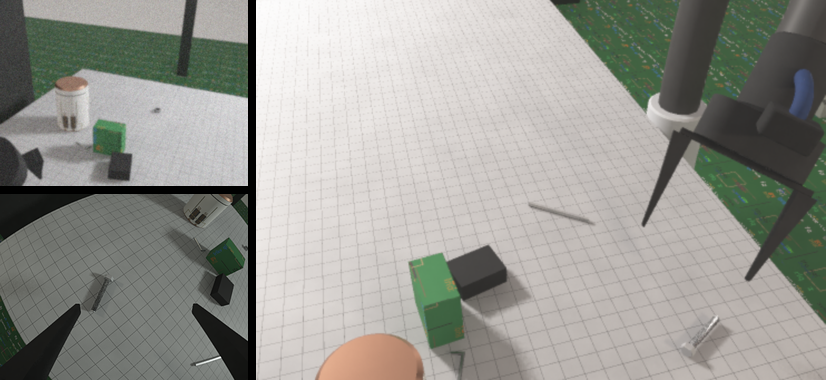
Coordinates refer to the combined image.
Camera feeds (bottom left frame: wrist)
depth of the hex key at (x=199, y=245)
11.0 in.
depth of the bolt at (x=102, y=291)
7.8 in.
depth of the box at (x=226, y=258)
9.3 in.
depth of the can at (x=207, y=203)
9.2 in.
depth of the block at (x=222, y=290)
9.3 in.
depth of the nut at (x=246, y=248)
13.2 in.
